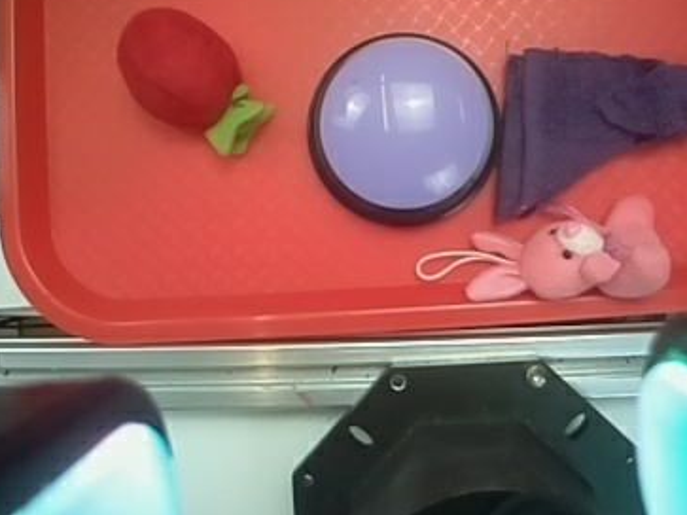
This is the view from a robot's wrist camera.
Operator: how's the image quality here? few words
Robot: Slightly soft, with glare spots
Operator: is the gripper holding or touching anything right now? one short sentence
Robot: No, the gripper isn't holding or touching anything.
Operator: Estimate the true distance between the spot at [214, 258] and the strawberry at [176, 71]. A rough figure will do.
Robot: 88 millimetres.
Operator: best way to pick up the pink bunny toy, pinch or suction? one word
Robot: Pinch
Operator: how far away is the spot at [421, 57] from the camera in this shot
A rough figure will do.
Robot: 257 millimetres.
